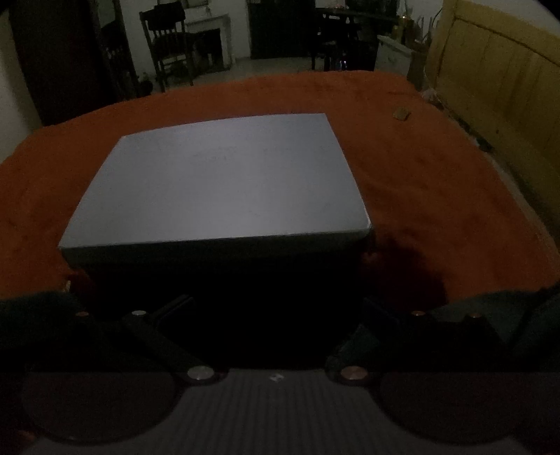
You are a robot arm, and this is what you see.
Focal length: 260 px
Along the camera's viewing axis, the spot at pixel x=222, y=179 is 30.2 cm out.
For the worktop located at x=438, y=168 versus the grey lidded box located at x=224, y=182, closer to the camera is the grey lidded box.
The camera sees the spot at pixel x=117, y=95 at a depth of 118.4 cm.
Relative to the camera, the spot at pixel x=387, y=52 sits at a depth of 100.1 cm.
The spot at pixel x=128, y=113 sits 81.1 cm from the camera.
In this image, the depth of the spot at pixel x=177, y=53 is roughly 200.7 cm.
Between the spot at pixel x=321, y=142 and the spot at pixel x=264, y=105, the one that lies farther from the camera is the spot at pixel x=264, y=105.
